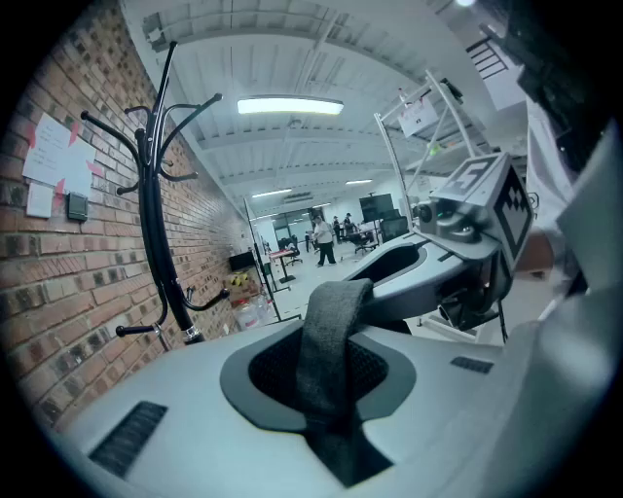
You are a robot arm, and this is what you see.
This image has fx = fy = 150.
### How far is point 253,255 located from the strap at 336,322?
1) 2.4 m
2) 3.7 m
1

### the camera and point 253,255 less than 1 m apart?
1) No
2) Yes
1

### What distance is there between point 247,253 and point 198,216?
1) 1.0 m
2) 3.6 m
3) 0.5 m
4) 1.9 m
1

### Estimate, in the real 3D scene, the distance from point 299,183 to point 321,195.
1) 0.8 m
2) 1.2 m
1

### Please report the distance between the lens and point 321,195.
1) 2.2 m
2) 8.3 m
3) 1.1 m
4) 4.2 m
4

